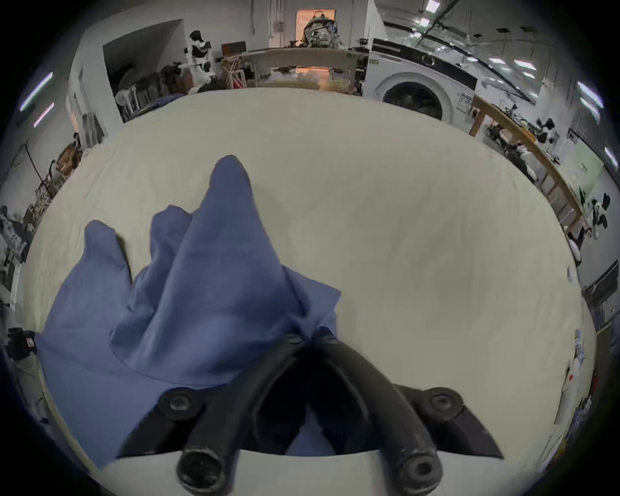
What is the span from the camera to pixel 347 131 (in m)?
0.254

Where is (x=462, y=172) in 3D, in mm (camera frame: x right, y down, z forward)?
(259, -128, 222)

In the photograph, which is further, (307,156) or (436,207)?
(307,156)

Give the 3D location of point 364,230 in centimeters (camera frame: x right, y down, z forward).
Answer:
(4.8, -1.6, 15.7)

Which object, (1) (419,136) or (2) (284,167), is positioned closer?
(2) (284,167)

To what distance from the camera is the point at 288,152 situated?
0.693ft

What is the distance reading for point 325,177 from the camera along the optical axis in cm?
18.5

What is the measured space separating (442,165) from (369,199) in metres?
0.180

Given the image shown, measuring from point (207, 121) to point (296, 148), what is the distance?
0.258 m

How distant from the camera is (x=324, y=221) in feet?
0.517

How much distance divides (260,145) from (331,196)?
138mm

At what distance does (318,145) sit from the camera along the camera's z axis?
0.729 feet

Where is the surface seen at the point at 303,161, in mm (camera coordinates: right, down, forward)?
(-8, -101, 200)

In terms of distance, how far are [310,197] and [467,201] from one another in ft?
0.692

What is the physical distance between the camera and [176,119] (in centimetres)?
33.5

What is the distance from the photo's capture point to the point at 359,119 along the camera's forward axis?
0.951 ft

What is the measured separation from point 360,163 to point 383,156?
0.047 metres

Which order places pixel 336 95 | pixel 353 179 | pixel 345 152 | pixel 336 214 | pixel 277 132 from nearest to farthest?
1. pixel 336 214
2. pixel 353 179
3. pixel 345 152
4. pixel 277 132
5. pixel 336 95

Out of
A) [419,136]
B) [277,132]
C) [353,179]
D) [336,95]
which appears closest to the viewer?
[353,179]

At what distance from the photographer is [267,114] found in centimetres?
29.6

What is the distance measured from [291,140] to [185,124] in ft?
1.029

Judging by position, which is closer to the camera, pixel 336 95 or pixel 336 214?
pixel 336 214

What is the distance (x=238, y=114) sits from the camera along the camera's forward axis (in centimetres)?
30.5
